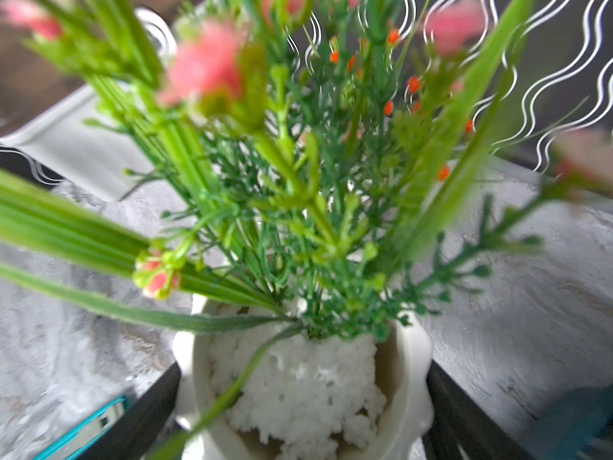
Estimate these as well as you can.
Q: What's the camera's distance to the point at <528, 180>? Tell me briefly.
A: Depth: 30.5cm.
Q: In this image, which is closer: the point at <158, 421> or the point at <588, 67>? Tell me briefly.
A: I'd say the point at <158, 421>.
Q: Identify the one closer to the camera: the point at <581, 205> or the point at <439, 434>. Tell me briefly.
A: That's the point at <439, 434>.
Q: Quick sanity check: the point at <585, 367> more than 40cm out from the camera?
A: nope
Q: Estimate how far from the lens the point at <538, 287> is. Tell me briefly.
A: Roughly 25.5cm.
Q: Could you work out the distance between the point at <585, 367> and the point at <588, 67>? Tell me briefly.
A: About 25.5cm apart.
